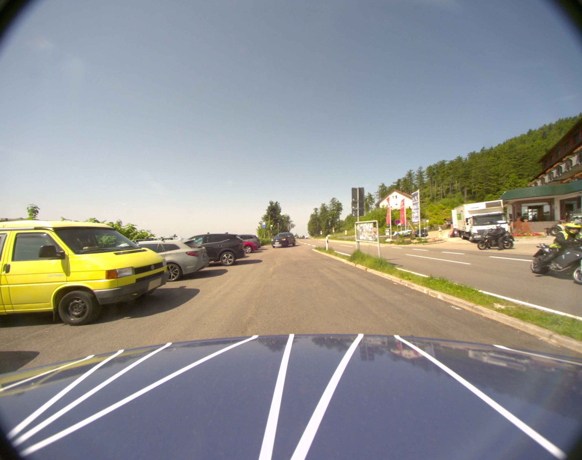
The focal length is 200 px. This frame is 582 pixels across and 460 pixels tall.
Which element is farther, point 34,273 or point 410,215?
point 410,215

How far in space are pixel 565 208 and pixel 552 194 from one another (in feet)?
27.7

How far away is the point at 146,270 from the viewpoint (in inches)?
177

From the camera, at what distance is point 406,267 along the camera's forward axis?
8.67 m

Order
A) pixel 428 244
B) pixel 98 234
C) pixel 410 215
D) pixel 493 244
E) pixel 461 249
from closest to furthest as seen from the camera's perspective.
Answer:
pixel 98 234 → pixel 493 244 → pixel 461 249 → pixel 428 244 → pixel 410 215

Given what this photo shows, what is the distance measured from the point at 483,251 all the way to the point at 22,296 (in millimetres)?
20947

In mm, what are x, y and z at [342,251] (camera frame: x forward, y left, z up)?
(16670, -4103, -1541)

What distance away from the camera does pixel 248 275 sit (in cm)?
800

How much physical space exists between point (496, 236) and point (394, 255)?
280 inches

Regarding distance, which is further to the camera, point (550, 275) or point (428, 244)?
point (428, 244)

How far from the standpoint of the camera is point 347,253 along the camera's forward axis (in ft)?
48.5

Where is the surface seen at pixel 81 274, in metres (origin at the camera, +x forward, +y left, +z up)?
(3.61, 3.72, -0.74)

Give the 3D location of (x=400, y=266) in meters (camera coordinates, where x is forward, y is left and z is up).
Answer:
(8.90, -4.74, -1.50)

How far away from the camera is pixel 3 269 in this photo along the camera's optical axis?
360 cm

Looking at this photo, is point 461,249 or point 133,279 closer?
point 133,279

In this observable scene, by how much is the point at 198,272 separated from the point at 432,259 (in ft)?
37.8

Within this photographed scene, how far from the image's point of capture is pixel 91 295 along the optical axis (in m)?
3.61

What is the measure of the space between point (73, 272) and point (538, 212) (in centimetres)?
4654

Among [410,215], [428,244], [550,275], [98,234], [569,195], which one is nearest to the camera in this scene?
[98,234]

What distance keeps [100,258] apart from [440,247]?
2213 centimetres

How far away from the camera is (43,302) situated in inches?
140

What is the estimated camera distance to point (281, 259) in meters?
12.7

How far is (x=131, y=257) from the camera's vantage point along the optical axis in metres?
4.60
